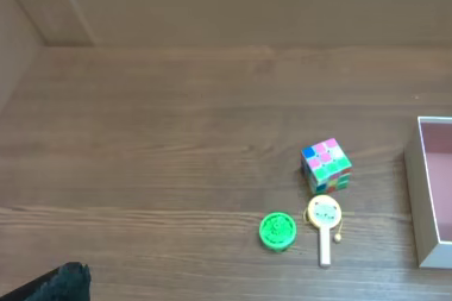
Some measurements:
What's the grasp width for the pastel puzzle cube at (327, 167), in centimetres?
6.5 cm
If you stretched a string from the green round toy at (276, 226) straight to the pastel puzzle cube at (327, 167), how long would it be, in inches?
4.4 in
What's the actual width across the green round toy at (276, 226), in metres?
0.052 m
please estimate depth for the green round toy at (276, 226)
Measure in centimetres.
54.5 cm
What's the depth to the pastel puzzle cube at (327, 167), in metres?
0.556 m
